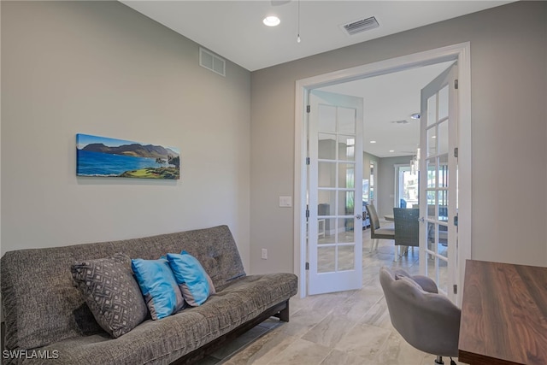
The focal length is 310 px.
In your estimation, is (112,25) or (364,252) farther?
(364,252)

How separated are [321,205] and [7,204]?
9.02 feet

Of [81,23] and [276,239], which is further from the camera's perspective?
[276,239]

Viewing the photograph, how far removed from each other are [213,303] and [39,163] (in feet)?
4.65

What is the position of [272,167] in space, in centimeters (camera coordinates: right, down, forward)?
(-1, -17, 356)

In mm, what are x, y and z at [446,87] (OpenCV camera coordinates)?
(1582, -867, 2795)

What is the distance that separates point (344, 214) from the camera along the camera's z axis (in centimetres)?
358

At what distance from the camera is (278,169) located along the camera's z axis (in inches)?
138

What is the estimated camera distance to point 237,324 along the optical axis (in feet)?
6.72

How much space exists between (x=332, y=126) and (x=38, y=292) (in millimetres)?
3068

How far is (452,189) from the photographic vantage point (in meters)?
2.65

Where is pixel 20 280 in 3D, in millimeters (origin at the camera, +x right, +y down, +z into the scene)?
(-1359, 527, 1641)

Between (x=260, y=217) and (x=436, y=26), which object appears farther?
(x=260, y=217)

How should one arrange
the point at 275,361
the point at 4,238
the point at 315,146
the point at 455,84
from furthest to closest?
the point at 315,146 → the point at 455,84 → the point at 275,361 → the point at 4,238

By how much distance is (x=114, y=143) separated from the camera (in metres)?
2.30

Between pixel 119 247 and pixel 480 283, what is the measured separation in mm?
2184

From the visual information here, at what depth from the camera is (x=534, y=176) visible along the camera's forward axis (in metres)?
2.24

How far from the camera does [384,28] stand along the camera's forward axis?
275cm

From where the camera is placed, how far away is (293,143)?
3.42m

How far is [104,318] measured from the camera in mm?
1658

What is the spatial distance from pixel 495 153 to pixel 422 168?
83 cm

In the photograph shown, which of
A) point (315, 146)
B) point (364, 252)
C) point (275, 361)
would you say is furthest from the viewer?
point (364, 252)

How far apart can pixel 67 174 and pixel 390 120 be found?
5.29m
